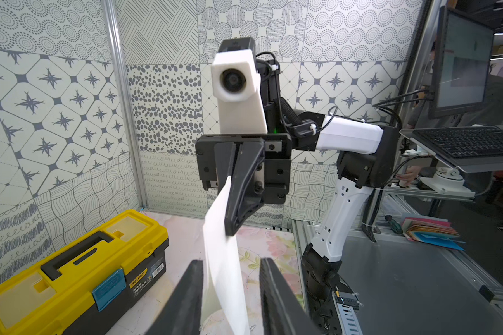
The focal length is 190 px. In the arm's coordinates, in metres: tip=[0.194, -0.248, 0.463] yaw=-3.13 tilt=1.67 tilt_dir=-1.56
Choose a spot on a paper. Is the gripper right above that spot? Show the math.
Paper: at (222, 261)
Going straight down, the gripper lands at: (235, 320)
Offset right in the image ≈ -0.007 m
Offset up in the image ≈ 0.018 m
Image right, in the arm's axes = (cos(yaw), sin(yaw)) = (cos(-3.13), sin(-3.13)) = (-1.000, -0.012)
Image up, in the arm's axes = (-sin(yaw), cos(yaw)) = (0.012, -1.000)
Move = offset right · image right + offset up · image up = -0.007 · (-1.000, -0.012) + 0.018 · (0.012, -1.000) = (0.007, -0.018) m
Goal = tip + move = (0.194, -0.248) + (0.007, -0.018) = (0.201, -0.266) m
Length of the move = √(0.007² + (-0.018)²) = 0.019 m
Lined up (within 0.02 m)? 0.019 < 0.02, so yes
